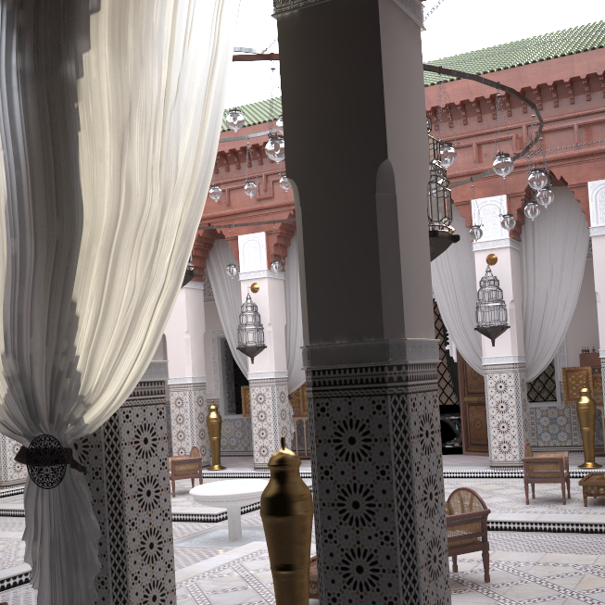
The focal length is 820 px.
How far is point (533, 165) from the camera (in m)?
3.349
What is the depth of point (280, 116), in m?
3.570
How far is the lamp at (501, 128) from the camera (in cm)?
311.1
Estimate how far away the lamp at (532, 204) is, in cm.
406.2
